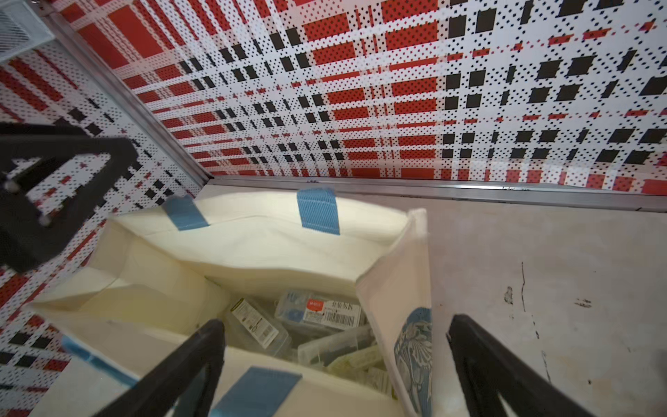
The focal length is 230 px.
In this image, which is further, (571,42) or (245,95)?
(245,95)

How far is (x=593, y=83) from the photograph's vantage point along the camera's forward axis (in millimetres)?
279

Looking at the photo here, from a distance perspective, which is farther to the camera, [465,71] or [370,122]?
[370,122]

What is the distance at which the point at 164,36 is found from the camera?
0.402 metres

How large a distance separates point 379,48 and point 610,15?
23.5 cm

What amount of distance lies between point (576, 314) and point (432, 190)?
0.858ft

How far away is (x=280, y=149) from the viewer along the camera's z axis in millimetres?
541

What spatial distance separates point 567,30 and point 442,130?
0.166 metres

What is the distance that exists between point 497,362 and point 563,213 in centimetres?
44.8

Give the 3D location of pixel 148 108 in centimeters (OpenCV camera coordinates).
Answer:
(-44.8, -21.8, 56.0)

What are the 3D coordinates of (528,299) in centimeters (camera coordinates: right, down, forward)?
(25.9, 11.7, 31.2)

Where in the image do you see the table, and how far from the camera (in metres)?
[541,270], 0.331 metres

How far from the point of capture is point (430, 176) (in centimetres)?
46.7

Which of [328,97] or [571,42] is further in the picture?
[328,97]

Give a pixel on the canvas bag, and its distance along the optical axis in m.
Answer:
(253, 245), 0.259 m

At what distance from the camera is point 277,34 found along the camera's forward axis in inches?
13.70

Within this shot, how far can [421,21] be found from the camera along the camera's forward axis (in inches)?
11.23

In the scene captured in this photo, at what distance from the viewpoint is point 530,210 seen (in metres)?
0.400

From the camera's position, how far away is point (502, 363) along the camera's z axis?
0.068 meters
